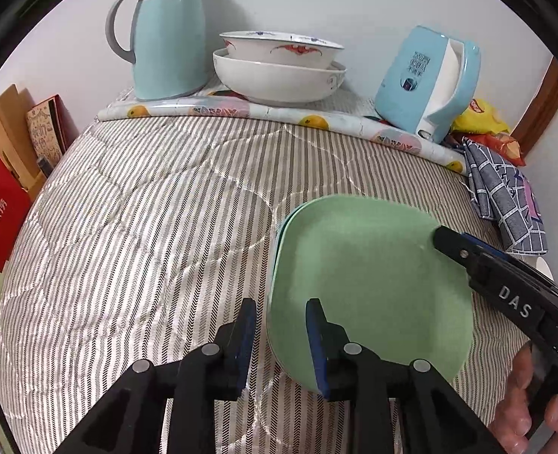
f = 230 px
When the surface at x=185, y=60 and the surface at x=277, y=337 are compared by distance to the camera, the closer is the surface at x=277, y=337.
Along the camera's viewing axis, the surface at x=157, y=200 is 0.20 meters out.
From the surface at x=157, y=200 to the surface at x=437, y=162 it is 0.39 meters.
